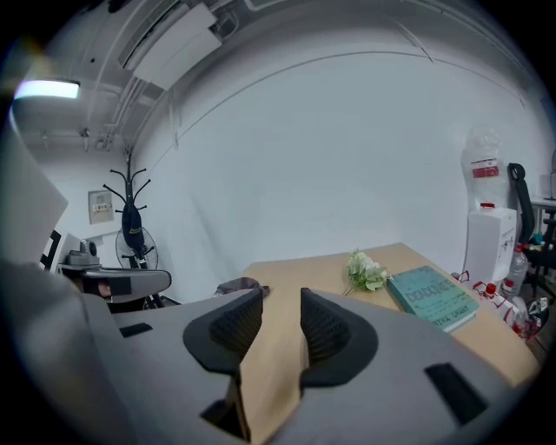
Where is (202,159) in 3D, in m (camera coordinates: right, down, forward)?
(-0.761, -0.637, 1.118)

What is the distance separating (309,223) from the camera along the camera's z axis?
86.3cm

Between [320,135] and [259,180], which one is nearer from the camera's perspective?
[320,135]

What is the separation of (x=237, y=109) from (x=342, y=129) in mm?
910

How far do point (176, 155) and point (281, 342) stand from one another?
6.480ft

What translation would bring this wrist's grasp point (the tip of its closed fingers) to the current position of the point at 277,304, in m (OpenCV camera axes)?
(-0.002, 0.260, 0.357)

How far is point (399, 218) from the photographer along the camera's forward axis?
2.168 feet

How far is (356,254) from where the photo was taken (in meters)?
0.470

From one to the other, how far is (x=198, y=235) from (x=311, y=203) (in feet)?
3.912

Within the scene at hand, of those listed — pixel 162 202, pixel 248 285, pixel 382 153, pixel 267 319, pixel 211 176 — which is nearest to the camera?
pixel 267 319

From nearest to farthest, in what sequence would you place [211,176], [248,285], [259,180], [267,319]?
[267,319], [248,285], [259,180], [211,176]

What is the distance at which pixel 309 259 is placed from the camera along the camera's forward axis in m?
0.851

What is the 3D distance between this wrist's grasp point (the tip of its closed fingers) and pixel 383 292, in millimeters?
474

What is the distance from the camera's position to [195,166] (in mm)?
1162

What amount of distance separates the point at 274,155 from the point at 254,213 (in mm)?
460

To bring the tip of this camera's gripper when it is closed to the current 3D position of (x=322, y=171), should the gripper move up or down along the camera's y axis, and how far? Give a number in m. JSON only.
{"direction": "up", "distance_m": 0.387}

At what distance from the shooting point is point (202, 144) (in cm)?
109.4

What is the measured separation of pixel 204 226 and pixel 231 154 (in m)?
0.741

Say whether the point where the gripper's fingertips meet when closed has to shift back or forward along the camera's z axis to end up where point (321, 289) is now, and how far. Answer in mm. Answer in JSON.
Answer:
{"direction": "forward", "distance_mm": 382}

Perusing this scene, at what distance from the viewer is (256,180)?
0.953 metres

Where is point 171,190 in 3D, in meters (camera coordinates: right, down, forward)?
(-1.373, -0.420, 1.368)

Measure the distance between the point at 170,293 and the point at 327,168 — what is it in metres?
3.177

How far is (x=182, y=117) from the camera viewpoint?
119.7 centimetres

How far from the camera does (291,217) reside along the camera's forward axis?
35.54 inches

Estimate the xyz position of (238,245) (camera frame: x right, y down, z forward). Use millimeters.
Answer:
(-361, 189, 1109)

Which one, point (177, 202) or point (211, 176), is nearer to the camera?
point (211, 176)

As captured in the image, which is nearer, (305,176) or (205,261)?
(305,176)
